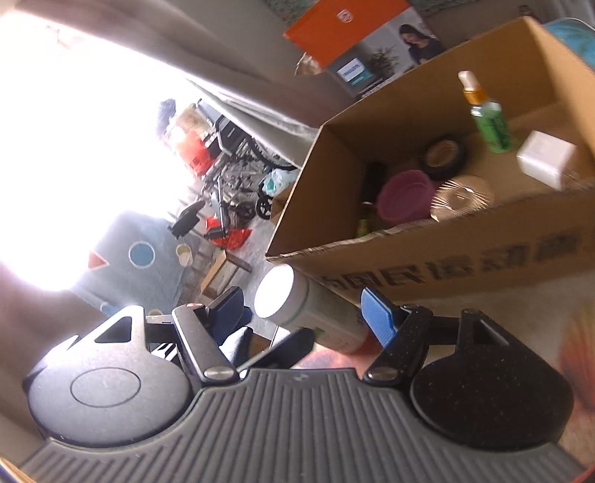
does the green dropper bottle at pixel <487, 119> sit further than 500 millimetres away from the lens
No
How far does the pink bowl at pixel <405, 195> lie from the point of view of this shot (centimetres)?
32.6 centimetres
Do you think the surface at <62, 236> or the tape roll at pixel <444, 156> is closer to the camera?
The tape roll at pixel <444, 156>
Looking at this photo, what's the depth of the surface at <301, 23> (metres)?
0.828 metres
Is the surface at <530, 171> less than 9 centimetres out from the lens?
No
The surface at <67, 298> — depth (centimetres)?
80.6 centimetres
